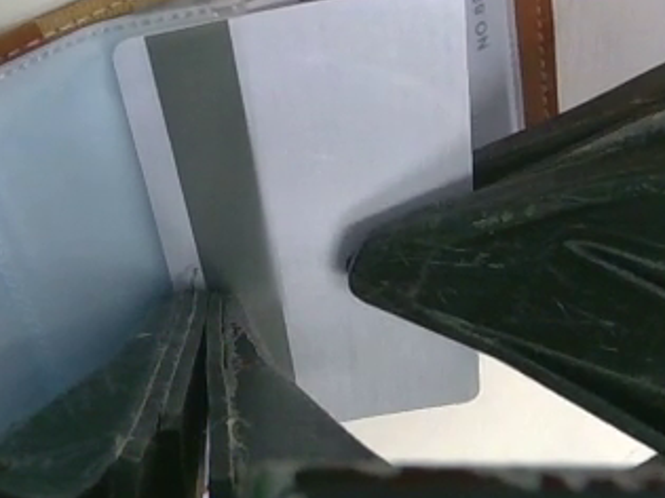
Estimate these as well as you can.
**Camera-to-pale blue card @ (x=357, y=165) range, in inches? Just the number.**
5.8

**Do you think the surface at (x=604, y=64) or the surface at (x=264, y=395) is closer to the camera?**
surface at (x=264, y=395)

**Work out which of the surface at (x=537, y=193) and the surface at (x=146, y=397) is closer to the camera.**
surface at (x=146, y=397)

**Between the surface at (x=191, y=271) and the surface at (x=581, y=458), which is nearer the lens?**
surface at (x=191, y=271)

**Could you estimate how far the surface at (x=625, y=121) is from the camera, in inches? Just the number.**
5.4

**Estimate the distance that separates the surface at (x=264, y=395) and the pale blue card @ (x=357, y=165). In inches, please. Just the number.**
2.4

